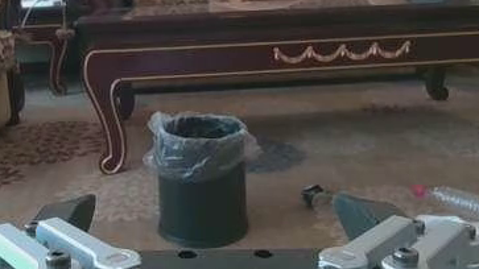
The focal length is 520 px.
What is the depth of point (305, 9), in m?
1.630
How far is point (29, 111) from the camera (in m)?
2.628
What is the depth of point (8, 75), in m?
2.268
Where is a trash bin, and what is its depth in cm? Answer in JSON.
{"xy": [198, 157], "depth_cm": 115.6}
